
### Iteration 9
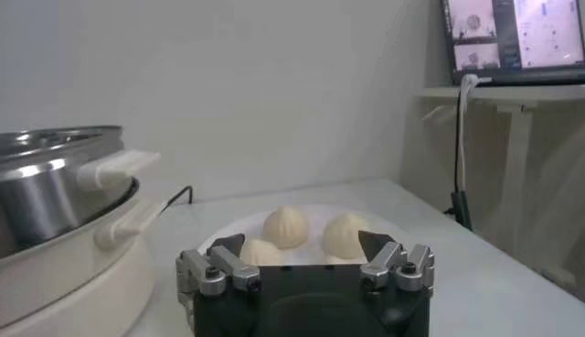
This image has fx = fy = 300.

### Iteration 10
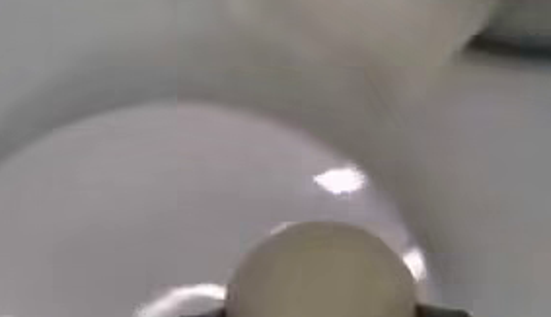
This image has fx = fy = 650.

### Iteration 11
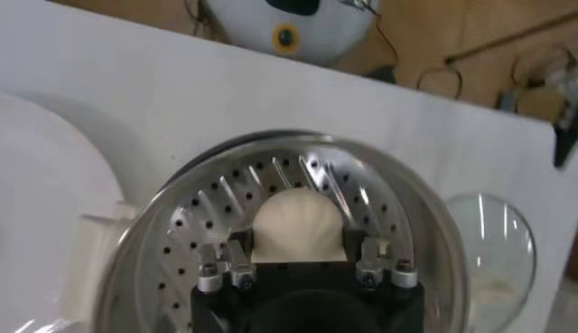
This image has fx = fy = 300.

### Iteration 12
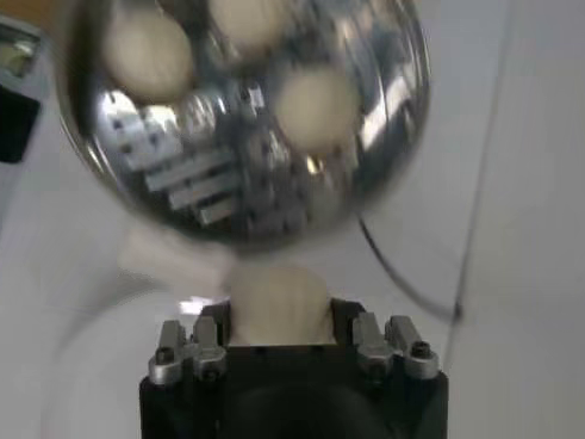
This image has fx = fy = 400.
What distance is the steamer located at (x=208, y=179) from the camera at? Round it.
35 centimetres.
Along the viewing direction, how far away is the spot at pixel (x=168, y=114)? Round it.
34 centimetres.
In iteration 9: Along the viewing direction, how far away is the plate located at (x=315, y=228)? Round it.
54 centimetres.
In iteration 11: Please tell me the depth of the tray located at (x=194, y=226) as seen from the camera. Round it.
26 centimetres.
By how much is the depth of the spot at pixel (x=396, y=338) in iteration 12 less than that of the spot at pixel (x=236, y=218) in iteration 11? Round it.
8 centimetres.
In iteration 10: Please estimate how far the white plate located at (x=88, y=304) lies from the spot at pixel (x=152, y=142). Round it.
10 centimetres.
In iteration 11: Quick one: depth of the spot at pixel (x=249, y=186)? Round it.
26 centimetres.
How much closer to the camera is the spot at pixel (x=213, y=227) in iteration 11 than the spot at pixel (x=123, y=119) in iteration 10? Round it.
10 centimetres.
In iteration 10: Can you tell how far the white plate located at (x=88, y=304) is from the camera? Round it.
38 centimetres.
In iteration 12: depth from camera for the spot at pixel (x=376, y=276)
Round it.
54 centimetres.
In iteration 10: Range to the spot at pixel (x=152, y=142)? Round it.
38 centimetres.
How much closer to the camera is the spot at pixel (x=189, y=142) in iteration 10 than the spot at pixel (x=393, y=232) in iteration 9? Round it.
10 centimetres.
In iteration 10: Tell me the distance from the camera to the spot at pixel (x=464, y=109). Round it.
43 centimetres.
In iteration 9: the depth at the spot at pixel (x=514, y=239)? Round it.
69 centimetres.
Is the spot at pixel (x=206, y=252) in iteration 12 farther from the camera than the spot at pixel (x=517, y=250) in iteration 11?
No.
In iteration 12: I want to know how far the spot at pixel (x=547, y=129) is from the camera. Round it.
61 centimetres.
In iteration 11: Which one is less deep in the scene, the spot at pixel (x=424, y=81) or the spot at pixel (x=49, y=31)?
The spot at pixel (x=49, y=31).
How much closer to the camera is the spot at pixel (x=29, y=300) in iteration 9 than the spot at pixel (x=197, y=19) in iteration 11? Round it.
73 centimetres.
